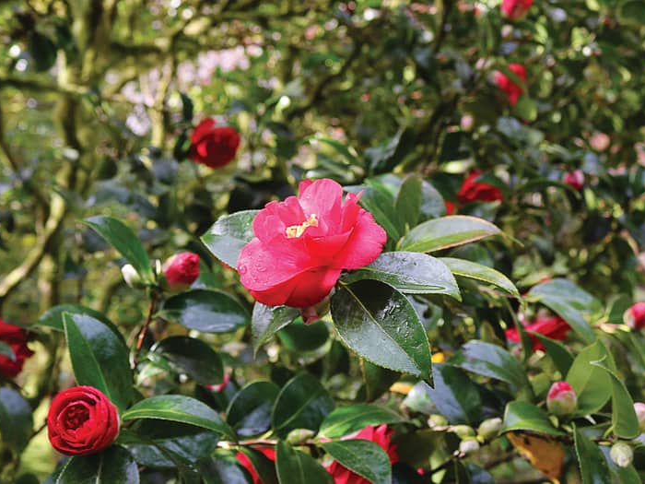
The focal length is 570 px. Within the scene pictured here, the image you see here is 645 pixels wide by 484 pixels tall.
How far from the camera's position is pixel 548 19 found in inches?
45.9

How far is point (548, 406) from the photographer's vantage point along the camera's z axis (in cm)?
55

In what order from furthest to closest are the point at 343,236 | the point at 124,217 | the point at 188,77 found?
1. the point at 188,77
2. the point at 124,217
3. the point at 343,236

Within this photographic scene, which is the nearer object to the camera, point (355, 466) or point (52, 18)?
point (355, 466)

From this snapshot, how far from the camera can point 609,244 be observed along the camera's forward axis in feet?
3.82

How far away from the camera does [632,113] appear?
1416 millimetres

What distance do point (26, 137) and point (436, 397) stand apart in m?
2.79

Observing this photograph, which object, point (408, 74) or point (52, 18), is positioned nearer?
point (52, 18)

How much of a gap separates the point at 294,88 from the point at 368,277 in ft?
2.20

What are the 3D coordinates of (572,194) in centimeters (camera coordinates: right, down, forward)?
(45, -9, 103)

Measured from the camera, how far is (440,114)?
1087 millimetres

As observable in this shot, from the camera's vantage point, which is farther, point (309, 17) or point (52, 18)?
point (309, 17)

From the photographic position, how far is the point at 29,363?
109 inches

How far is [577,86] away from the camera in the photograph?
1.34m

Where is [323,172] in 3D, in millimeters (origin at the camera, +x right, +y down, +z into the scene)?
(2, -104, 853)

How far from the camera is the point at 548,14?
118cm

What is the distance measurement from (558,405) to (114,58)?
149cm

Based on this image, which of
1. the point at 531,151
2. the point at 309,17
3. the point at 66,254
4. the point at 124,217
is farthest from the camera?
the point at 124,217

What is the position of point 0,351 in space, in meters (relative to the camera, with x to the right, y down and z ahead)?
(-0.39, 0.13, 0.68)

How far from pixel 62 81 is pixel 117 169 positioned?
531 mm

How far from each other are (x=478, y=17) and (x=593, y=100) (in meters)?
0.37

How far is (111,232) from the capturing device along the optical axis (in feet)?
1.96

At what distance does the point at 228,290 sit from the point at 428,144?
0.50 metres
